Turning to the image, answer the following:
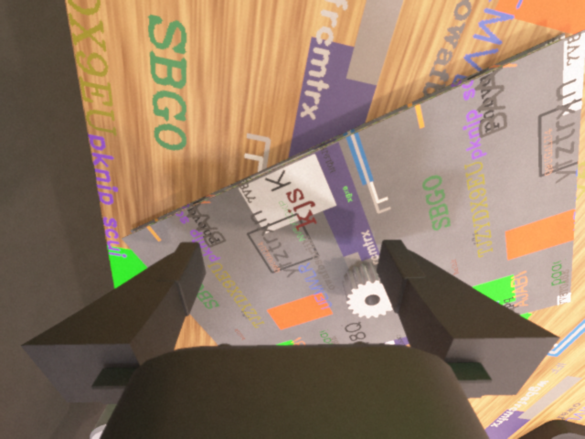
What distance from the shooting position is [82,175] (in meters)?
0.23

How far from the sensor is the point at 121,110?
124 mm

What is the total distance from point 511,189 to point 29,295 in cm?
32.3

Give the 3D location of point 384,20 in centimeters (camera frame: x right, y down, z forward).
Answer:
(3.8, -8.2, 10.7)

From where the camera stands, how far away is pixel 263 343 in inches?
7.46

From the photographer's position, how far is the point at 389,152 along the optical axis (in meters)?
0.12

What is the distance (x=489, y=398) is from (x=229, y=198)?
0.29 m

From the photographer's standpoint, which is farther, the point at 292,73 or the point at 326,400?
the point at 292,73

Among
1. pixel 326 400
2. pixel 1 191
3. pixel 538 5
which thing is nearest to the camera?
pixel 326 400

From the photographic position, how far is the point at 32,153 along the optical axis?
0.18m

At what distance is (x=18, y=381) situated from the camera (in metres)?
0.20

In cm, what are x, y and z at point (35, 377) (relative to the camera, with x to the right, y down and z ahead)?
(-21.3, 13.0, 21.6)

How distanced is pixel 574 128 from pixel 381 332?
151 mm

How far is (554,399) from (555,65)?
29.3cm

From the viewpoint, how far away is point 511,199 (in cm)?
13.4

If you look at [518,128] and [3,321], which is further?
[3,321]

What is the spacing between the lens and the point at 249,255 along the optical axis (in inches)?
5.99
